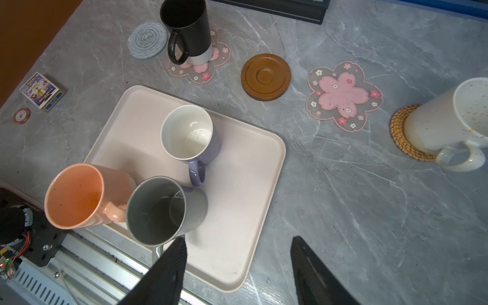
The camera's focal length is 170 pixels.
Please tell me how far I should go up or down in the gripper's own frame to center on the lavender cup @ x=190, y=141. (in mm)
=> The gripper should go 60 millimetres down.
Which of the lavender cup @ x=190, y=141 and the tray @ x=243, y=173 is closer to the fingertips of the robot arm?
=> The tray is closer.
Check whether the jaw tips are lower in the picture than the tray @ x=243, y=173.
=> Yes.
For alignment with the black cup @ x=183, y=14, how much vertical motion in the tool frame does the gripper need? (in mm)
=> Nudge it 159 millimetres up.
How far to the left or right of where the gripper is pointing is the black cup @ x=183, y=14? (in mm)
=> My estimate is 108 millimetres left.
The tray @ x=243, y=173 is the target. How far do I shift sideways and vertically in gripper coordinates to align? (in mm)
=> The gripper should go 13 millimetres right and 103 millimetres down.
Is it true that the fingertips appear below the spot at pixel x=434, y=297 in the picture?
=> No.
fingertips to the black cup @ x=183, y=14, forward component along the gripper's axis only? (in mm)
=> I'd say 376 millimetres.
